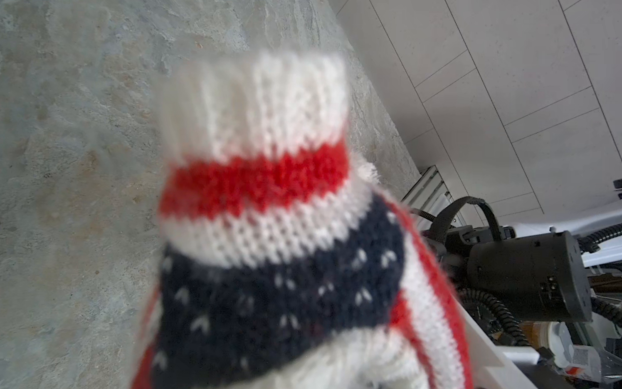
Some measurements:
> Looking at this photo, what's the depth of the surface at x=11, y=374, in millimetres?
Depth: 240 mm.
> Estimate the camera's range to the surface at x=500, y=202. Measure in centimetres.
Roughly 66.1 cm.
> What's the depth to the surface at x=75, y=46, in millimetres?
349 mm or so.
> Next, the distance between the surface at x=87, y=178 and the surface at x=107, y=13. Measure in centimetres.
They're about 21.0 cm apart.
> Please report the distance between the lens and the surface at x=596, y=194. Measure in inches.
That's 21.3 in.
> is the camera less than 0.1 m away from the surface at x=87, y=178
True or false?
False.
